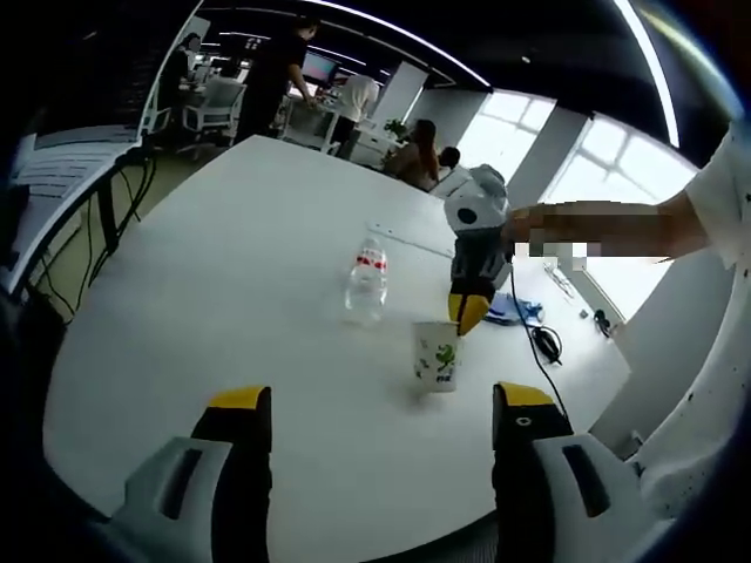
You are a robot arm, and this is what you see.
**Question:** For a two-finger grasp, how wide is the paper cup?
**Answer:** That'd be about 2.0 in.

